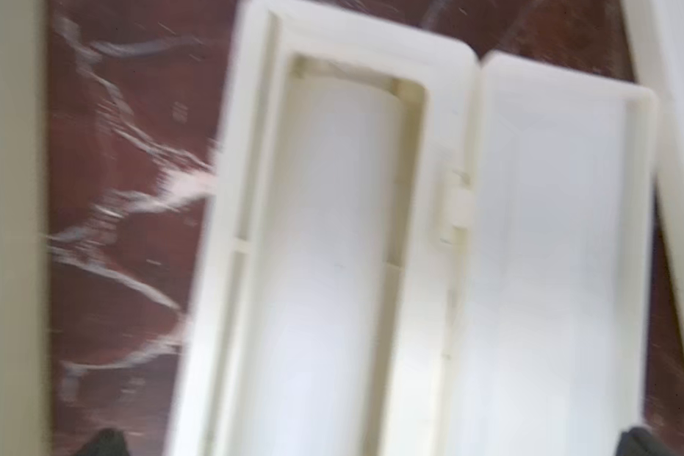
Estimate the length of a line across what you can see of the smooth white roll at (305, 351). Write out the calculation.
Physical size ≈ 4.9 cm
Endpoints: (245, 344), (375, 360)
Size in pixels = √((375 − 245)² + (360 − 344)²) = 131 px
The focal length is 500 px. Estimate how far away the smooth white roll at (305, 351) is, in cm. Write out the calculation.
Depth = focal length × physical size ÷ size in pixels = 500 × 4.9 ÷ 131 = 18.7 cm
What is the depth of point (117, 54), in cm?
23.7
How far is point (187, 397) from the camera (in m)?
0.160
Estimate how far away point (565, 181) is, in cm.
19.8
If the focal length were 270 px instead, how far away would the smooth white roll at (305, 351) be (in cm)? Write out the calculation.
Depth = focal length × physical size ÷ size in pixels = 270 × 4.9 ÷ 131 = 10.1 cm
